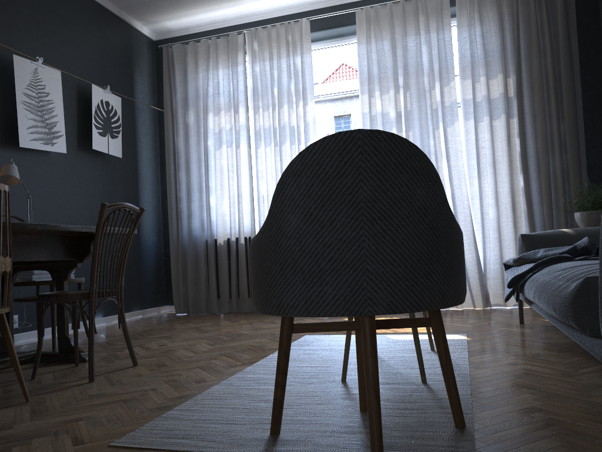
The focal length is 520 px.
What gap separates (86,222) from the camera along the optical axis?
4448 millimetres

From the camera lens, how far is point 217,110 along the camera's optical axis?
522 centimetres

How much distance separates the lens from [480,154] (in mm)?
4446

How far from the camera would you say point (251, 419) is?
165 centimetres

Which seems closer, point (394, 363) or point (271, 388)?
point (271, 388)

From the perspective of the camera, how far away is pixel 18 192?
12.4 ft

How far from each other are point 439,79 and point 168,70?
274 cm

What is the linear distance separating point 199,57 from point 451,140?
2687 mm

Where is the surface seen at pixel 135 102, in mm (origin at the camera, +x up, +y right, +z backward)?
(1327, -1670, -5260)

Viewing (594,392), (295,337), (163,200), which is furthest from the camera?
(163,200)

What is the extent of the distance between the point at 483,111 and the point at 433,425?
359 cm

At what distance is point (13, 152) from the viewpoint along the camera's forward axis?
12.4 feet

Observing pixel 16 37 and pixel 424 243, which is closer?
pixel 424 243

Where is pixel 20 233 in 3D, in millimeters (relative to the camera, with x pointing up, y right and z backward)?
(2, -1352, -2517)

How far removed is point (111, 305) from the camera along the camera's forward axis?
185 inches

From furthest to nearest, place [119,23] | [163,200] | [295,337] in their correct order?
[163,200], [119,23], [295,337]

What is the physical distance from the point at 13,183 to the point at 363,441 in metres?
2.68

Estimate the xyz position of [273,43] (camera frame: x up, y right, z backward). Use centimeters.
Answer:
(186, -27, -508)

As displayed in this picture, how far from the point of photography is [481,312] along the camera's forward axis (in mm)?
4160

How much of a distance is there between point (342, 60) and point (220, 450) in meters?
4.57

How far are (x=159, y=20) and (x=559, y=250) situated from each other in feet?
14.6

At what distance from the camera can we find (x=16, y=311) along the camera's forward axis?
3695 mm

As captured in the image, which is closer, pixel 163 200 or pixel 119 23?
pixel 119 23
